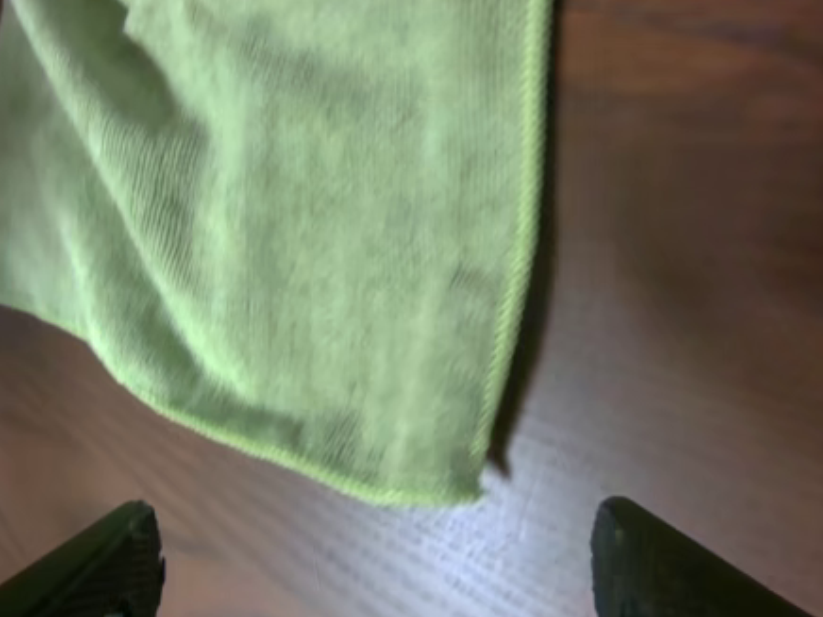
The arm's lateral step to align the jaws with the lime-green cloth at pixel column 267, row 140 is 4 centimetres to the left.
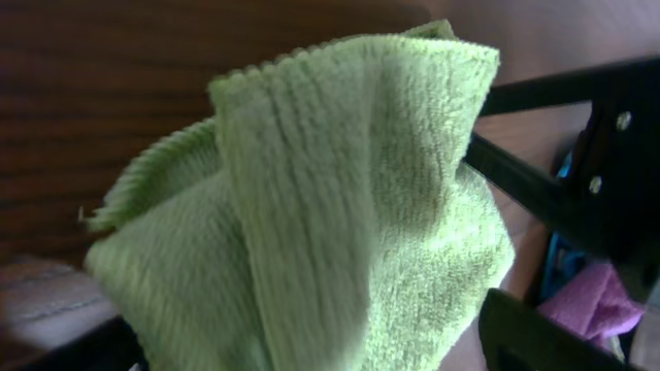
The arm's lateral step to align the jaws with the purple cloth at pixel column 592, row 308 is 22 centimetres to the right.
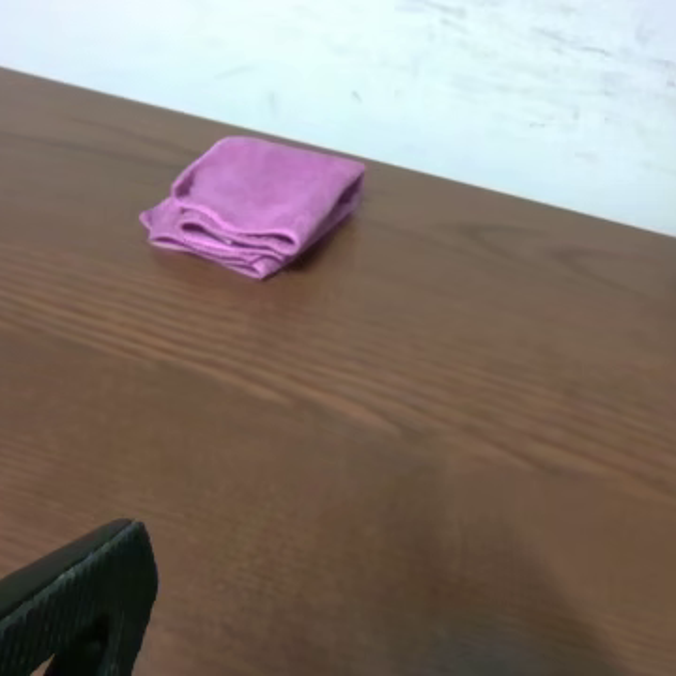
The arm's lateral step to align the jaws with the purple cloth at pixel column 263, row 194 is 12 centimetres to the left.
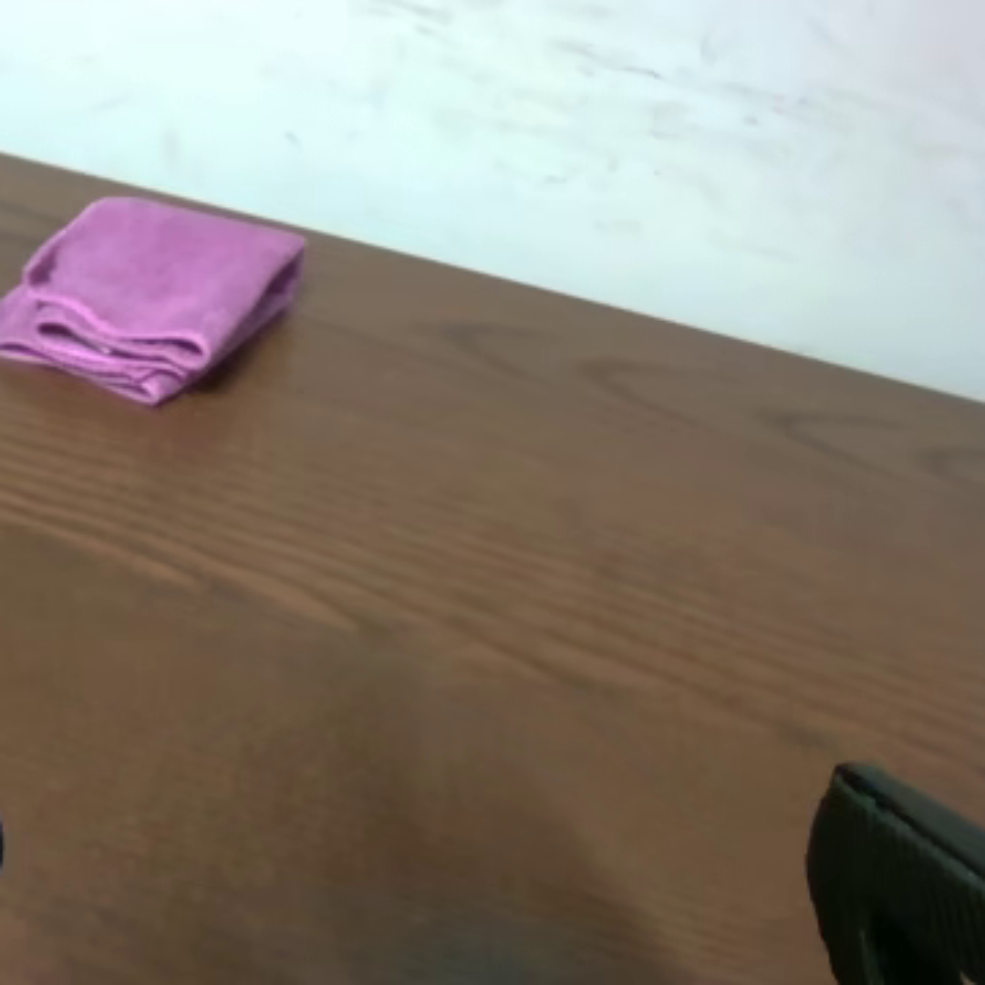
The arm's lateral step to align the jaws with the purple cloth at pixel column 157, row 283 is 12 centimetres to the left.
